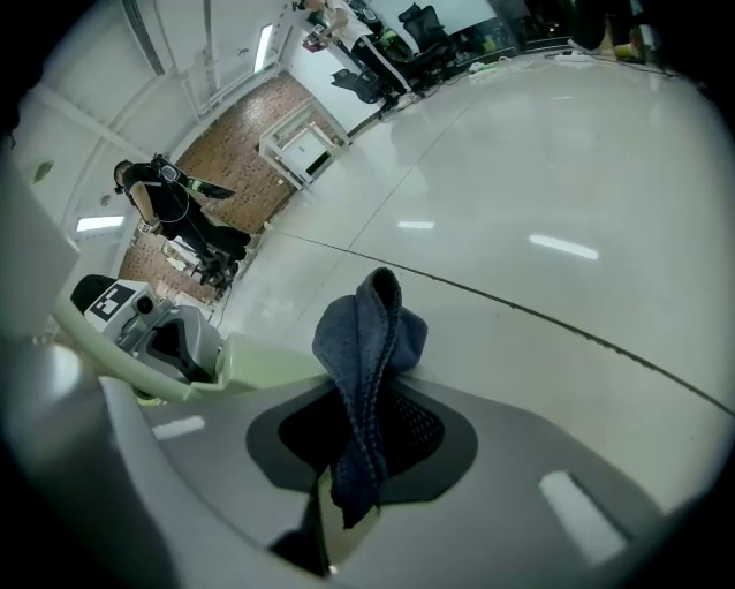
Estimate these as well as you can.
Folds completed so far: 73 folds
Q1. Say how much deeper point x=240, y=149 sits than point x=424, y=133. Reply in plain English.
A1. That's about 2.023 m.

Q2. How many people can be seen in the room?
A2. Two people

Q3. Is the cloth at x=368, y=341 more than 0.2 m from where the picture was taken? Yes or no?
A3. No.

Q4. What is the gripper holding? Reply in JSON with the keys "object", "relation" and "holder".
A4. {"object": "dark blue cloth", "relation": "held in", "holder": "gripper"}

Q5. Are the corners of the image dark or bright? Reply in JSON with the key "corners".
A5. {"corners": "dark"}

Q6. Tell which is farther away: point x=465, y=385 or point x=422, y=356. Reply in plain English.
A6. That's point x=422, y=356.

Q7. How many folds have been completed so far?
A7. So far, 73 folds have been completed.

